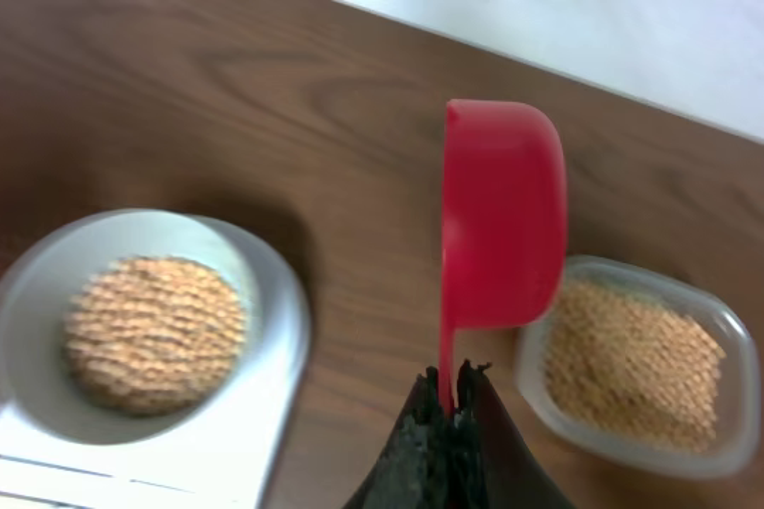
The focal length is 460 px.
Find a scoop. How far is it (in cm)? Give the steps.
Pixel: (505, 177)
Edges: (443, 257), (562, 260)
Apparent span = √((562 - 443)² + (260 - 257)²) = 119 px
Actual span ≈ 2.8 cm
Depth = focal length × actual span / apparent span = 460 × 2.8 / 119 = 10.8 cm
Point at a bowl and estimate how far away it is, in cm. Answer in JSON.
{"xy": [688, 301], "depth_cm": 32.2}
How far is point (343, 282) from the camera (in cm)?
34.2
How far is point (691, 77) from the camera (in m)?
0.423
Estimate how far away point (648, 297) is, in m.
0.324
